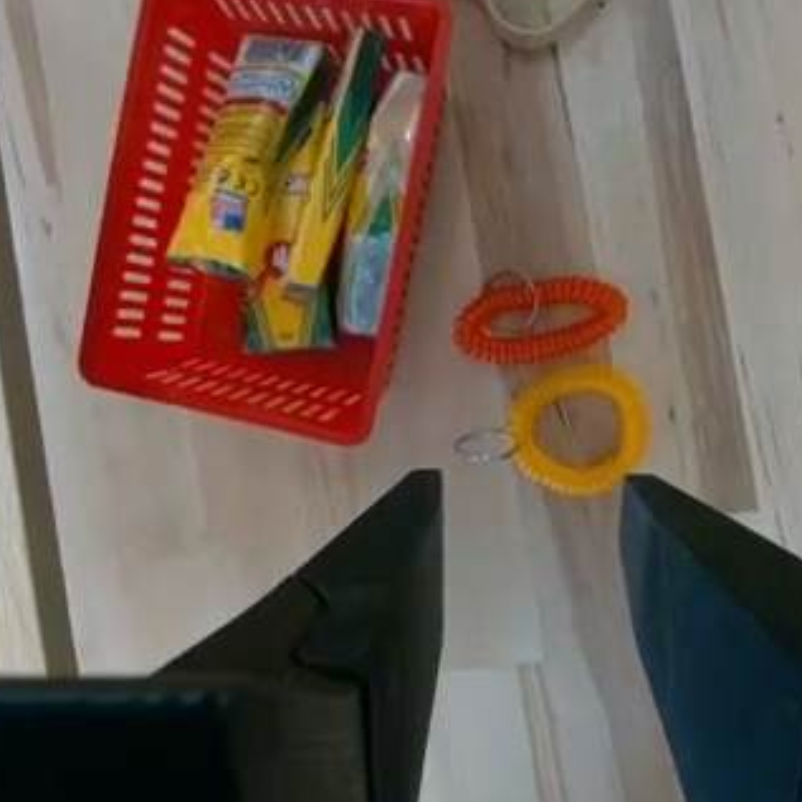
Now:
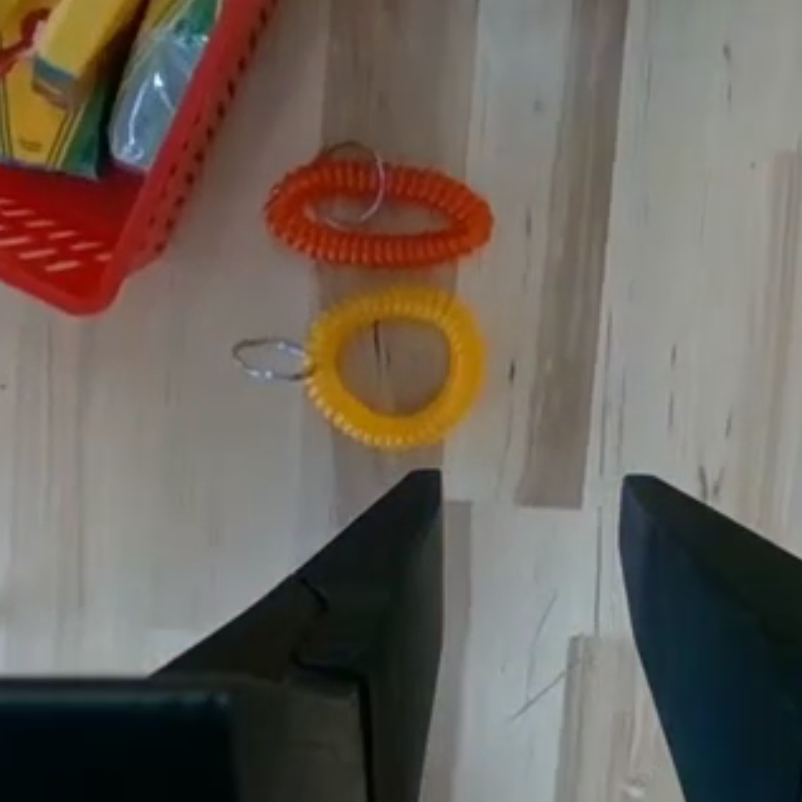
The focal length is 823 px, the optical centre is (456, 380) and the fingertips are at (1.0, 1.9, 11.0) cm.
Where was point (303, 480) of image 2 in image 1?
[526, 534]
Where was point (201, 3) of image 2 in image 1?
[382, 209]
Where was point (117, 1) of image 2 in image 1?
[330, 228]
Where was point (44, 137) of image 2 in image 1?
[293, 328]
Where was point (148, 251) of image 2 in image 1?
[382, 389]
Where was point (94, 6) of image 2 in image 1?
[318, 237]
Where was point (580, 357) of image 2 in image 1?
[725, 389]
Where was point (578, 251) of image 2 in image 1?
[700, 307]
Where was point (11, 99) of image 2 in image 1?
[267, 308]
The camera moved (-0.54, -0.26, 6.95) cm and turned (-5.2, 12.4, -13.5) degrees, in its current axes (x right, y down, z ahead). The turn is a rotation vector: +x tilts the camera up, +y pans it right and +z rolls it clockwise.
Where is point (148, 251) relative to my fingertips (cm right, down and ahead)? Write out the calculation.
Same point in image 1: (382, 389)
Lens distortion: small
With the camera's turn undone = (382, 389) rotated by (5.2, -12.4, 13.5) degrees = (206, 273)
Parallax in x = 206 - 148 = 58 px
Pixels from centre = 206 - 456 = -250 px
Depth = (focal length × move right - pixels from centre × move ahead) / parallax = (823 × (-0.54) - (-250) × 6.95) / 58 = (-444.42 - (-1737.5)) / 58 = 1293.08 / 58 = 22.3 cm
Right of the camera = (x - centre x) × depth / focal length = (148 - 456) × 22.3 / 823 = -8.3 cm
Down from the camera = (y - centre y) × depth / focal length = (251 - 380) × 22.3 / 823 = -3.5 cm
From the fingertips = (right, down, depth) - fingertips = (-8.3, -3.5, 22.3) - (1.0, 1.9, 11.0) = (-9.3, -5.4, 11.3) cm
Between the fingers? no
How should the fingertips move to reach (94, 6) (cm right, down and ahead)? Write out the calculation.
Same point in image 1: (318, 237)
Lens distortion: small
With the camera's turn undone = (318, 237) rotated by (5.2, -12.4, 13.5) degrees = (172, 95)
Parallax in y = 95 - 6 = 89 px
Pixels from centre = 95 - 380 = -285 px
Depth = (focal length × move down - pixels from centre × move ahead) / parallax = (823 × (-0.26) - (-285) × 6.95) / 89 = (-213.98 - (-1980.75)) / 89 = 1766.77 / 89 = 19.9 cm
Right of the camera ≈ -8.8 cm
Down from the camera ≈ -9.2 cm
From the fingertips = (right, down, depth) - fingertips = (-8.8, -9.2, 19.9) - (1.0, 1.9, 11.0) = (-9.8, -11.1, 8.9) cm
Between the fingers? no
